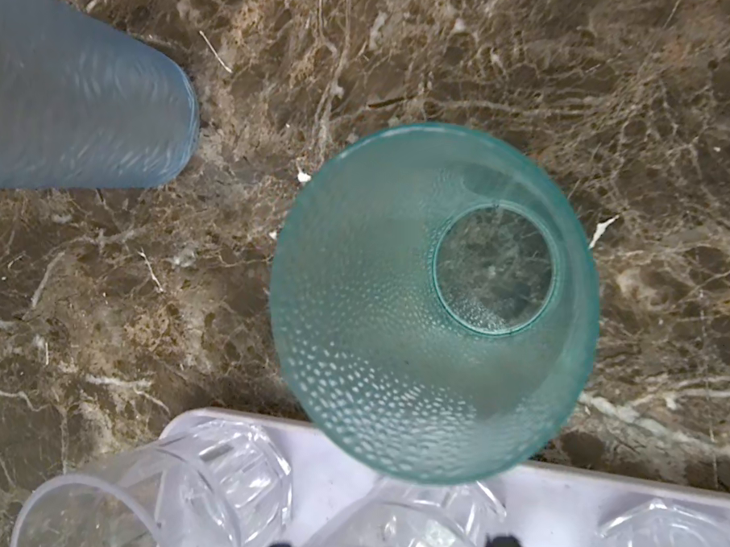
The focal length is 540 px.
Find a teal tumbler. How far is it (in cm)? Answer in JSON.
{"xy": [433, 276], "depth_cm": 24.0}
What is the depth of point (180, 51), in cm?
28.2
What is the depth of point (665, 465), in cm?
21.6
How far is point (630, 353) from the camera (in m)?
0.218
